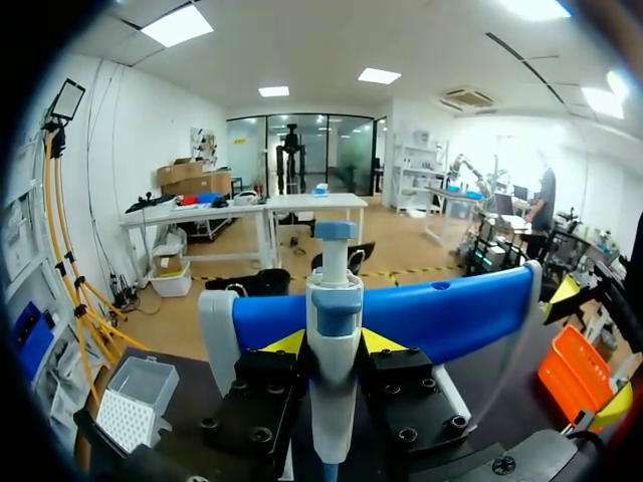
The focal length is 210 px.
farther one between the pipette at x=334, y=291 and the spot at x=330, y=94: The spot at x=330, y=94
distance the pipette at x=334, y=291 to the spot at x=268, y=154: 5.9 m
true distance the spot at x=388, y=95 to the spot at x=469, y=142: 2.3 m
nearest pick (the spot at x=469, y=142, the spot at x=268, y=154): The spot at x=469, y=142
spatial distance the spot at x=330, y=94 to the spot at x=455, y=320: 5.2 m
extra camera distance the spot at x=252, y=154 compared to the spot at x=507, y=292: 4.8 m
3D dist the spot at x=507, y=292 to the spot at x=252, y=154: 5.9 m
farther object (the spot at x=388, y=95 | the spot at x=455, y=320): The spot at x=388, y=95
